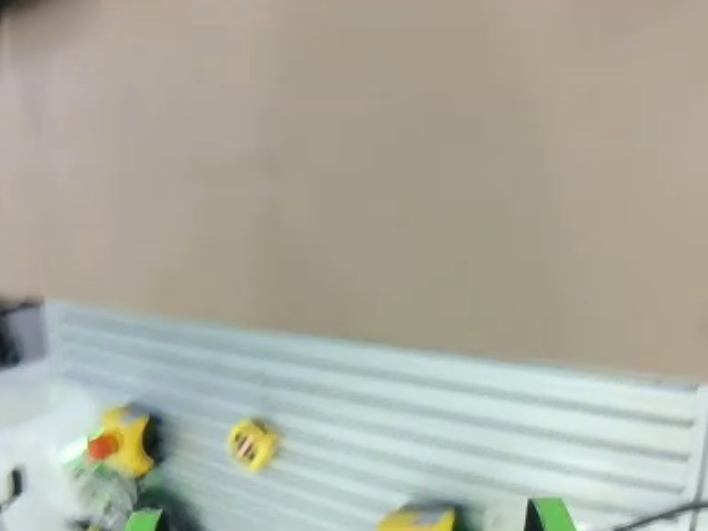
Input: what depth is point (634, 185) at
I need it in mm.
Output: 367
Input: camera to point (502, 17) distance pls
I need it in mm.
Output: 397
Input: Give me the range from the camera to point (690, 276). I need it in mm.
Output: 354
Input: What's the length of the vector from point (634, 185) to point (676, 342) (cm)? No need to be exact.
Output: 10
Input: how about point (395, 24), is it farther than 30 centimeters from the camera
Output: yes
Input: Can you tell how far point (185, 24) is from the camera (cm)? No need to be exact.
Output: 56
